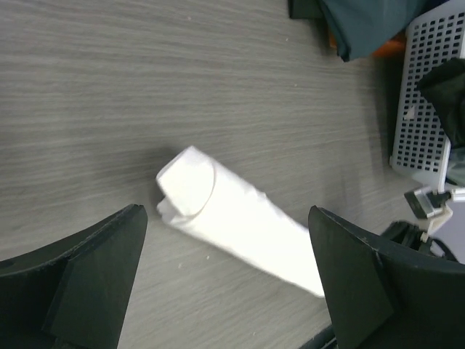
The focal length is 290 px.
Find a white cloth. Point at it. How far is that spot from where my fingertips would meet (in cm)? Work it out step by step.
Where the fingertips would meet: pixel (226, 211), depth ≈ 14.9 cm
White cloth: pixel (211, 203), depth ≈ 25.3 cm
Ahead = object depth - fingertip depth = 25.3 - 14.9 = 10.4 cm
Right of the fingertips ≈ -1.6 cm
Down from the fingertips ≈ 0.6 cm
Straight-line distance = √(ahead² + right² + down²) = √(10.4² + (-1.6)² + 0.6²) = 10.5 cm
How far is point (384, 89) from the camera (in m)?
0.561
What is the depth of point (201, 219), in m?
0.253
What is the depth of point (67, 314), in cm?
7.6
